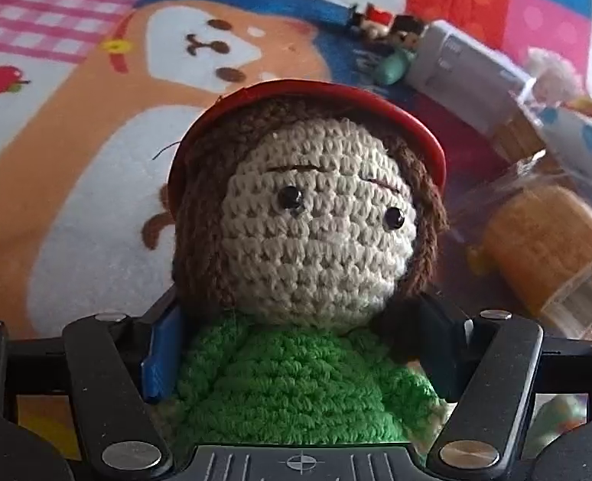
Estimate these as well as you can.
- Quick one: depth of the wrapped bread roll at (551, 251) in centimeters? Digits only.
= 23.1
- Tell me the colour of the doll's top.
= The doll's top is green.
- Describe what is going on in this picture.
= A crocheted doll with brown hair sits between the two dark jaws of a gripper. Beneath it is a colourful cloth printed with a cartoon animal, and several small items, including a white container and something in clear plastic, lie to the right.
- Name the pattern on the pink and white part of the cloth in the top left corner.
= Checked, like gingham
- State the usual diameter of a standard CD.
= 12 centimetres
